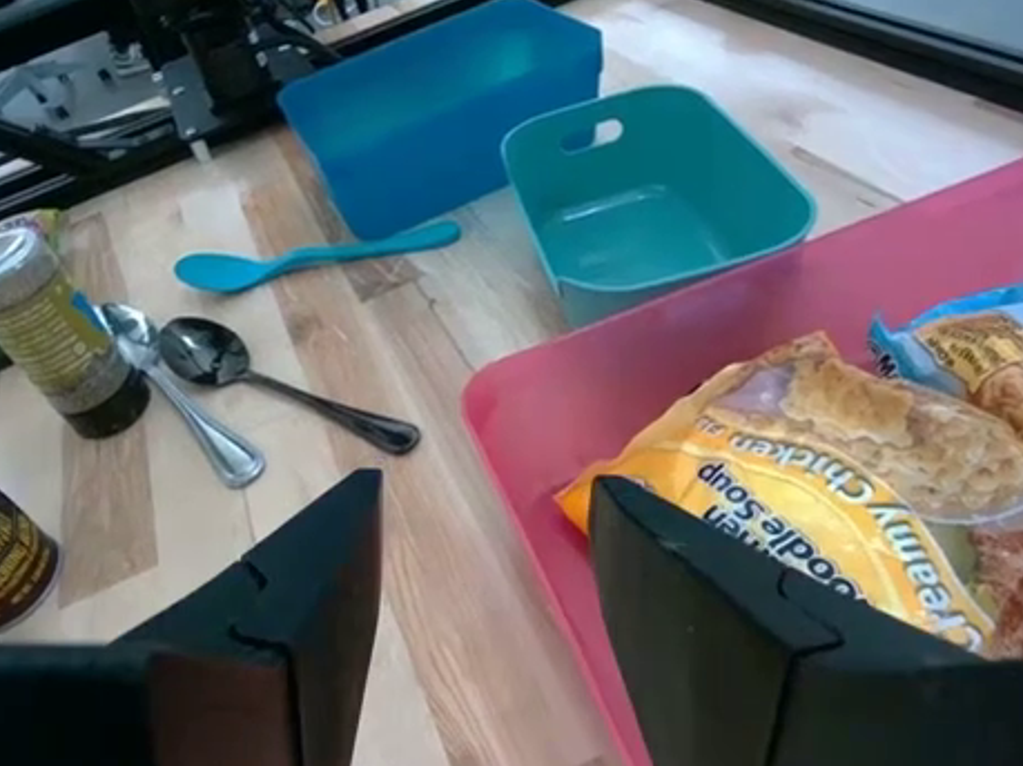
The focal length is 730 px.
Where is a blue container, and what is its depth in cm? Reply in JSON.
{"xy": [413, 85], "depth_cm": 52.4}
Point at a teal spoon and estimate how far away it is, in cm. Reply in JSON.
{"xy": [210, 272], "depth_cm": 45.4}
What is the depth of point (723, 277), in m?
0.257
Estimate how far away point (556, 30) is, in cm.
46.9
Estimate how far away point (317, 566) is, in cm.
7.4
